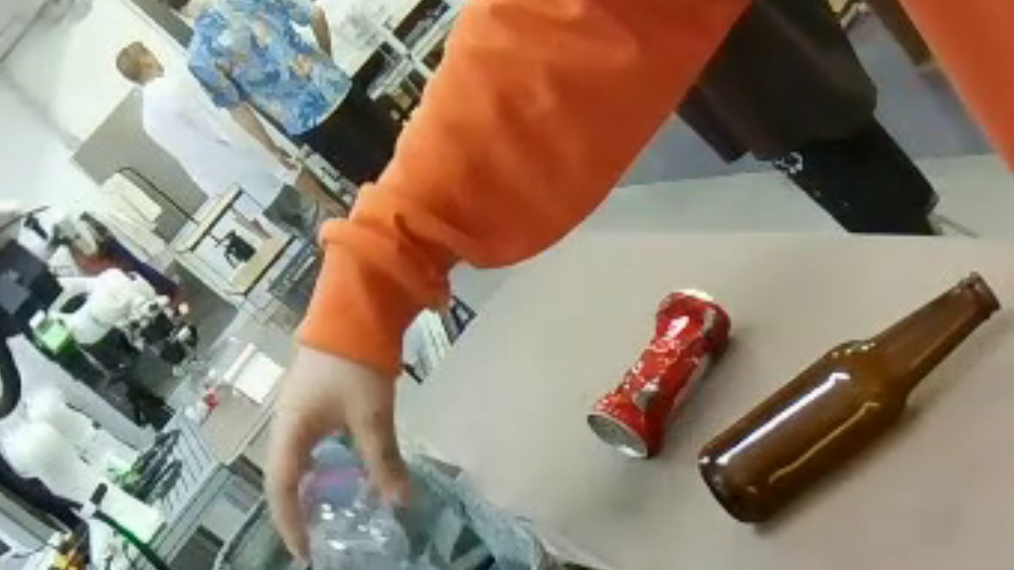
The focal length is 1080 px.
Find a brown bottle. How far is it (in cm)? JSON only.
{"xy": [851, 395], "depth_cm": 56.3}
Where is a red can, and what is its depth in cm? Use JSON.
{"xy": [690, 323], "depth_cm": 76.1}
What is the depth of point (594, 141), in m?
0.616
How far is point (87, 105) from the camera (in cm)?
521.7
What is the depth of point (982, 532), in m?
0.480
